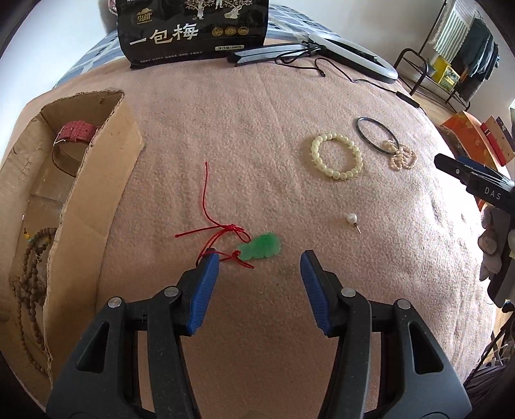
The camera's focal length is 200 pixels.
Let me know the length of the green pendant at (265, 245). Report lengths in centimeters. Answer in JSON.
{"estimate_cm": 2.9}
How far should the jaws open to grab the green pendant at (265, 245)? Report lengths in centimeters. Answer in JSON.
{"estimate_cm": 1.5}
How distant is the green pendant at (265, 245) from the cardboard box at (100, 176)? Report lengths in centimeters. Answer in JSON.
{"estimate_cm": 12.5}
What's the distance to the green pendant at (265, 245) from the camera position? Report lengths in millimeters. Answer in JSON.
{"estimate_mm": 137}
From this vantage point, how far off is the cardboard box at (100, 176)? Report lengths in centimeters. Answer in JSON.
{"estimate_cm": 10.1}
